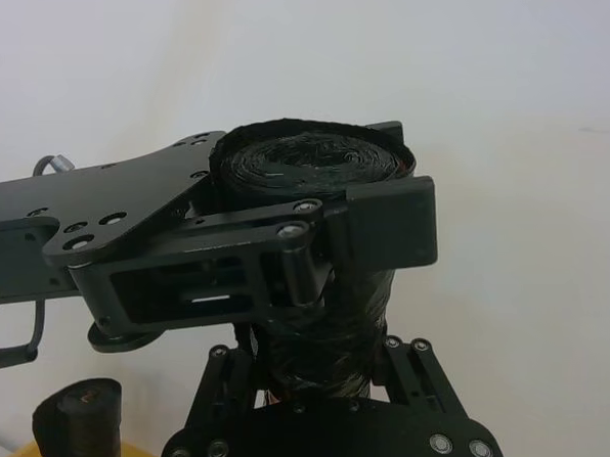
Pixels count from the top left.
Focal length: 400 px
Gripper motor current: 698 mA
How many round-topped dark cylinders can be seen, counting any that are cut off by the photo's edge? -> Two
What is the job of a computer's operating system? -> It manages the computer's hardware and lets other programs run on it.
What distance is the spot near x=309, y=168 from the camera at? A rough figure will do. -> 4 in
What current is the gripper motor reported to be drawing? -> 698 mA
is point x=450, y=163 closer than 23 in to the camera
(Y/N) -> Y
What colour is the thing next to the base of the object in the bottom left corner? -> Yellow
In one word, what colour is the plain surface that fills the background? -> White
